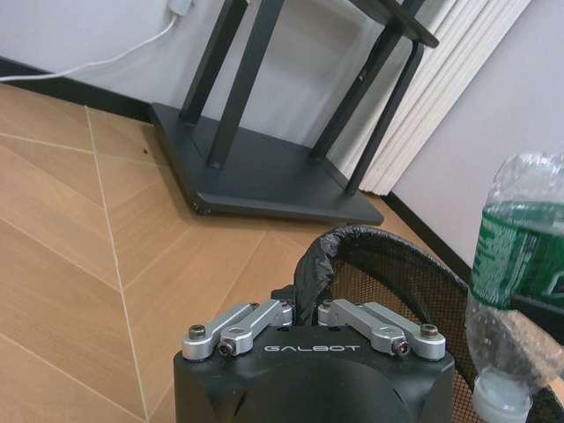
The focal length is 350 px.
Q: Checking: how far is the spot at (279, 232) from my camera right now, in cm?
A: From the lens, the spot at (279, 232) is about 91.2 cm away.
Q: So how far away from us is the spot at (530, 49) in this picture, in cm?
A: The range from the camera to the spot at (530, 49) is 121.6 cm.
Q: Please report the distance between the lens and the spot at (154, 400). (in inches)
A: The range from the camera to the spot at (154, 400) is 17.2 in.
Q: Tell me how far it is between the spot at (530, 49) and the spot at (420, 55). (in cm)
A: The Euclidean distance from the spot at (530, 49) to the spot at (420, 55) measures 52.8 cm.
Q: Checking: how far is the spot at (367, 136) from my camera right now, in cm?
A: The camera sees the spot at (367, 136) at a depth of 126.8 cm.
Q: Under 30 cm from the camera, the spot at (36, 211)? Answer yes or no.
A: No.
